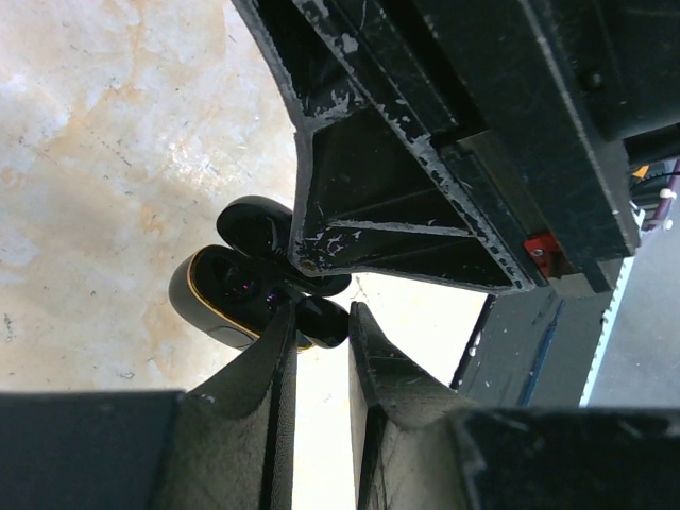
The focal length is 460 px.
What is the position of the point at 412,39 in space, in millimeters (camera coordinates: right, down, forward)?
(10, -31, 66)

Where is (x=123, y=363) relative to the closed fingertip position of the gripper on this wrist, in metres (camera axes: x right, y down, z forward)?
(-0.094, 0.030, 0.056)

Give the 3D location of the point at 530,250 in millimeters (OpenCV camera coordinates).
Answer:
(39, -1, 95)

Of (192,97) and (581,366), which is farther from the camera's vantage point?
(581,366)

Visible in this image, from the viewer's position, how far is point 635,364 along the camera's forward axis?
0.40m

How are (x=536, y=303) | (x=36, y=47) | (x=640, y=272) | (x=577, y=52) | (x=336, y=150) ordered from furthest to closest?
(x=640, y=272) > (x=536, y=303) > (x=36, y=47) > (x=336, y=150) > (x=577, y=52)

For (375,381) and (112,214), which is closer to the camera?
(375,381)

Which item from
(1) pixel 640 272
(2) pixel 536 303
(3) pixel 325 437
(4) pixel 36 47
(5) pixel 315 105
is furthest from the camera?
(1) pixel 640 272

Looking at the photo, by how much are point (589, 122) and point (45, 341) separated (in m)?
0.21

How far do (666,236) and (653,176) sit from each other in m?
0.06

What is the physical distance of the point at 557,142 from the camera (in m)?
0.07

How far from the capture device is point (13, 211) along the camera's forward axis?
18.6 cm

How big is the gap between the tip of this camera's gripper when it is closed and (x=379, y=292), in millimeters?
131

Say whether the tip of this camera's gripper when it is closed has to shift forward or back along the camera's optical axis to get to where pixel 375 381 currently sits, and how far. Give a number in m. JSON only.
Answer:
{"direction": "back", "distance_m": 0.060}

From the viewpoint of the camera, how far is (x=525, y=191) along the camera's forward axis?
0.08m

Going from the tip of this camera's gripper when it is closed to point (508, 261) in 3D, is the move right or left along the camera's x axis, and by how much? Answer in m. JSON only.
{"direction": "right", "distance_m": 0.042}

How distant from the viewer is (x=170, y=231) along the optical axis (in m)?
0.22

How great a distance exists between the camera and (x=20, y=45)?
0.19m

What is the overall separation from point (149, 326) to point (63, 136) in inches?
3.66

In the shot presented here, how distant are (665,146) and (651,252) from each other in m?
0.11

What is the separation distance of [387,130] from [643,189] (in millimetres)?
422

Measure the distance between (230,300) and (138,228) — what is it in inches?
3.59

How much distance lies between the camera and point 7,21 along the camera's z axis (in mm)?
189

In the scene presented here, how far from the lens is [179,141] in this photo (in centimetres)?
22.2

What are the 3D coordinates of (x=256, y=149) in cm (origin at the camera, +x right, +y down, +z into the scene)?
(-4.4, -5.6, 24.2)

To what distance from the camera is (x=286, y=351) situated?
115mm
